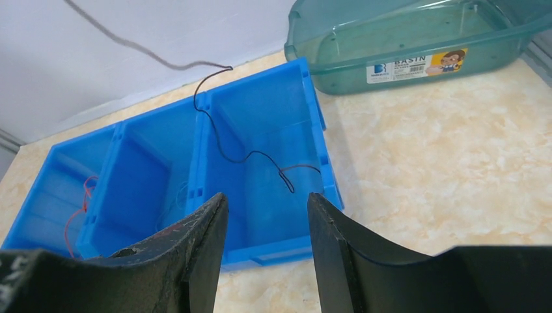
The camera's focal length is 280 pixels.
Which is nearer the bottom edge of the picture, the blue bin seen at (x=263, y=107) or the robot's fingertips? the robot's fingertips
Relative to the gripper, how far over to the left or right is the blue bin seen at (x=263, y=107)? left 1.5 cm
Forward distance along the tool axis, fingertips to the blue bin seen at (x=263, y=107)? 25.7 cm
